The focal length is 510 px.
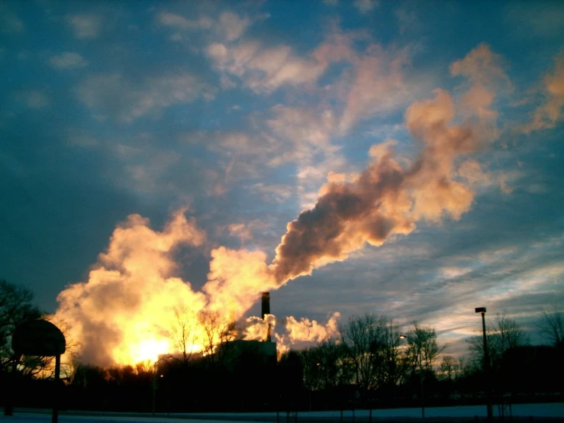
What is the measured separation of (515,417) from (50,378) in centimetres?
6316

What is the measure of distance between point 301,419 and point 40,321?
37853 millimetres

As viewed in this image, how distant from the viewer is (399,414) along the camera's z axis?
183 ft

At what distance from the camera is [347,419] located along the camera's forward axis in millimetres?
49938

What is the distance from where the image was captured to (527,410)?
182ft

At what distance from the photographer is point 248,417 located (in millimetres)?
61031

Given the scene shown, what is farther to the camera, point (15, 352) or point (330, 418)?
point (330, 418)

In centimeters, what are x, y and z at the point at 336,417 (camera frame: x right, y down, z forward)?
(589, 2206, 5469)

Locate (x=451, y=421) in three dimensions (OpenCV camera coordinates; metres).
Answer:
(13.45, 16.69, 40.47)

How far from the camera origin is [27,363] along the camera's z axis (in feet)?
210

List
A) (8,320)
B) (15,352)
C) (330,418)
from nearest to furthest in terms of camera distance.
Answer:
(15,352), (330,418), (8,320)

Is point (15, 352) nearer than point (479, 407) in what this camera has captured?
Yes

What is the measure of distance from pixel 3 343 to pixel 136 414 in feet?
76.6

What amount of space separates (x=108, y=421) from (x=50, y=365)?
118 feet

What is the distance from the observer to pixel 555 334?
72625 mm

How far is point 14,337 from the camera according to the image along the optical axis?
859 inches

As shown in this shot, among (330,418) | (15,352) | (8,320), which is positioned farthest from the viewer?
(8,320)

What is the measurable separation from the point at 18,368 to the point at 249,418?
3382 cm

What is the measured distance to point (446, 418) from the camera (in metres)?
46.0

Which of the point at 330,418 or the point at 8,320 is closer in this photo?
the point at 330,418

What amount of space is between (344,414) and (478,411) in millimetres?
15503

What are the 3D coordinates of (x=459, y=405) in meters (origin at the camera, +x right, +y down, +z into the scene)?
(27.60, 30.15, 79.12)

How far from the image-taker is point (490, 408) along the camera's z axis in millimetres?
30656
